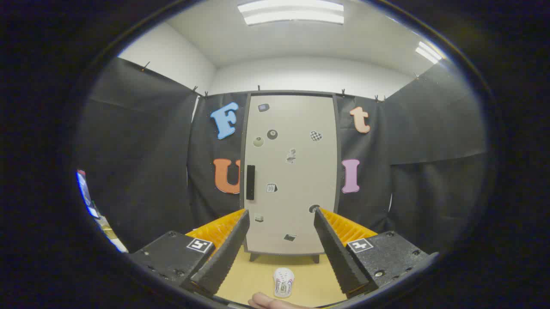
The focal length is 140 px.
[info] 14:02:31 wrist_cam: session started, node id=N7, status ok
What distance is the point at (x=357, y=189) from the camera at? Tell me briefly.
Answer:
Around 1048 mm.
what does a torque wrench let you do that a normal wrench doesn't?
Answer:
it lets you tighten a bolt to a specific torque so it isn't too loose or too tight.
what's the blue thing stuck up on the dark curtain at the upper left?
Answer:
it's a blue letter f.
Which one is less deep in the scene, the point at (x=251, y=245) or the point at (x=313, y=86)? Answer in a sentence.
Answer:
It looks like the point at (x=251, y=245) is nearer.
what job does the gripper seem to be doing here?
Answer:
it looks like it's about to deal with the small white patterned item in front of the pale cabinet, maybe to pick it up or put it away.
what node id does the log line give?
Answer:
the node id is N7.
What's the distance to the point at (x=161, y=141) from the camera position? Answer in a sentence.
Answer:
I'd estimate 809 mm.
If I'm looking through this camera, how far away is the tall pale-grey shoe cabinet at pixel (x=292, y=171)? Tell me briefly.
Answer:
Estimated at 579 mm.
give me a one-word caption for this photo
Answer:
gripper
